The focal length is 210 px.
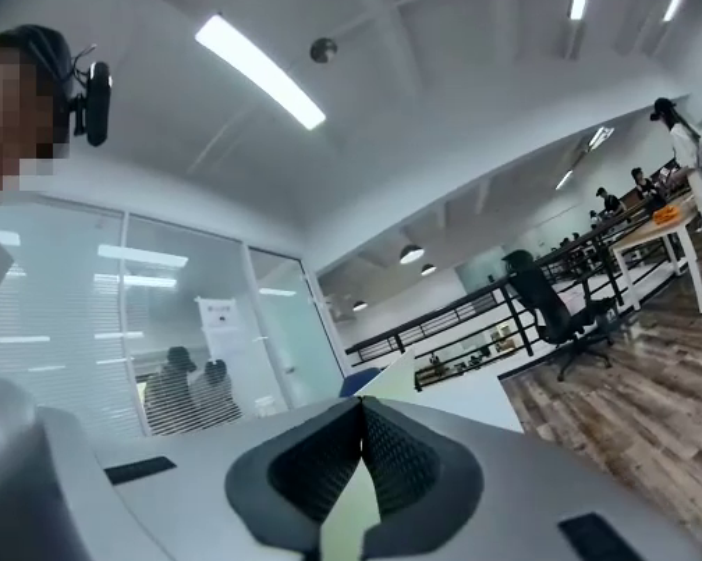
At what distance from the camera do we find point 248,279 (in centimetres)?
181.8

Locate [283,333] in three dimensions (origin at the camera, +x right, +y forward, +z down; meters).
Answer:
(-0.650, 1.943, 0.503)

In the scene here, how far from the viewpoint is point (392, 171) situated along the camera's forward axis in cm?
249.3

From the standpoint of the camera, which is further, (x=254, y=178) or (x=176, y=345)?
(x=254, y=178)

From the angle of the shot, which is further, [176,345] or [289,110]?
[289,110]

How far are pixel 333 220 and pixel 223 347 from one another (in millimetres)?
2023

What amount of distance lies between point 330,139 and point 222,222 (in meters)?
1.719

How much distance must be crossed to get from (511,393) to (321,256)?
8.533 feet

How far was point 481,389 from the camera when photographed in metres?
0.514

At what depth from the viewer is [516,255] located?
138.5 cm

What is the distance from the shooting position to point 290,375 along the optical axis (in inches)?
69.71

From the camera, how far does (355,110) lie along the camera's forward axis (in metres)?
2.219

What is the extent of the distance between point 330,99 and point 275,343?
265.8 cm

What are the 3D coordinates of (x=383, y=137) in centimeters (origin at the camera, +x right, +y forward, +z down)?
(42.6, 256.2, -196.3)

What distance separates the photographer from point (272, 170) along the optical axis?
2523mm

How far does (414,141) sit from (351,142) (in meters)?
0.837

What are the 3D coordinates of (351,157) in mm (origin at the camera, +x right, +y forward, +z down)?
(-3, 2722, -1707)

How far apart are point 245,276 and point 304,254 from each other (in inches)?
43.40

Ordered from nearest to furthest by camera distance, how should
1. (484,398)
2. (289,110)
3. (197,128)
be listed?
(484,398)
(289,110)
(197,128)

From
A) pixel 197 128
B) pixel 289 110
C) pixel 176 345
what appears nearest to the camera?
pixel 176 345

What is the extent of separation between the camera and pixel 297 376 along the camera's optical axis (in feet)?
6.028

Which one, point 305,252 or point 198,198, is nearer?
point 198,198

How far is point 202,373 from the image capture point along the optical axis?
112.9cm
